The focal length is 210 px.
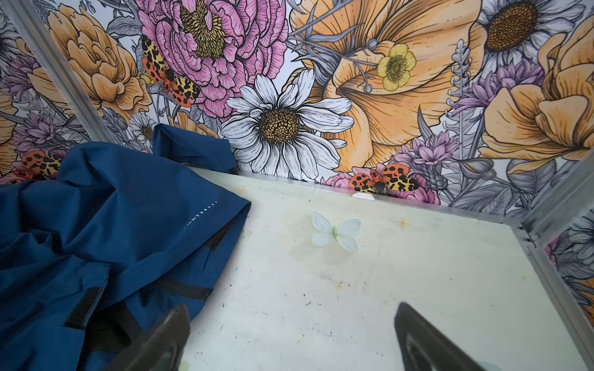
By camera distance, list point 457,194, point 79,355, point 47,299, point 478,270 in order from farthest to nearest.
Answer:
point 457,194
point 478,270
point 47,299
point 79,355

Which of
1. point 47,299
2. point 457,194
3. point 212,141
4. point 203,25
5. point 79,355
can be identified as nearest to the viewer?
point 79,355

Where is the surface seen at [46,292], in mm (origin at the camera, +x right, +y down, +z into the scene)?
(-321, 118, 271)

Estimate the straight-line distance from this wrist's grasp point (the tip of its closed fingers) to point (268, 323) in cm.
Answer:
25.0

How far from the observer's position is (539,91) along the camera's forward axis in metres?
0.318

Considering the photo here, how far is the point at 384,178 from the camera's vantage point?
0.491 m

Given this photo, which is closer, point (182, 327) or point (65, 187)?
point (182, 327)

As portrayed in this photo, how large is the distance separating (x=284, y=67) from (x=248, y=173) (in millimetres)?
287

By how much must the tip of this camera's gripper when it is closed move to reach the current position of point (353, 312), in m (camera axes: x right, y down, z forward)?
(0.095, 0.115, 0.219)

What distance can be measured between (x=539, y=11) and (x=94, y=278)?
67.1 centimetres

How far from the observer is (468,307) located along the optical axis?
31.3 centimetres

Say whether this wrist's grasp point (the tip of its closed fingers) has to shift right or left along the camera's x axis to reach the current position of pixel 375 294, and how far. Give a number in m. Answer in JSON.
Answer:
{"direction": "right", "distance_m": 0.136}

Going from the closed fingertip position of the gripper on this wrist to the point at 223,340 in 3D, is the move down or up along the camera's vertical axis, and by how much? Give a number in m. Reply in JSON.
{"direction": "down", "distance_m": 0.141}

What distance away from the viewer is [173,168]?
0.403 m

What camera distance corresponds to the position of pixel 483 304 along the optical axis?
315mm

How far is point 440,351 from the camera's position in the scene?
65 millimetres

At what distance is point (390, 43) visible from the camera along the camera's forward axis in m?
0.339

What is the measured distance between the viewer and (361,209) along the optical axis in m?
0.460

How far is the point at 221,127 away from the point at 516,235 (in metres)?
0.697

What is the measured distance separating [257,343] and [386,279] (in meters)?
0.222

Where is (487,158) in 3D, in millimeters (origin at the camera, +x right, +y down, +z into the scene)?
(373, -67, 396)

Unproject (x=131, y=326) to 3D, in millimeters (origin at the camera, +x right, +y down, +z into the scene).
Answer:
(-220, 168, 286)

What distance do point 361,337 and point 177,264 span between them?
300mm

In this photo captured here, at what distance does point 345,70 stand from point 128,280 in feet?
1.538

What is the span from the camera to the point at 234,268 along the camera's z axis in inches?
14.66

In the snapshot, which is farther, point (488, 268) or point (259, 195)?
point (259, 195)

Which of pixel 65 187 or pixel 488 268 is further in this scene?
pixel 488 268
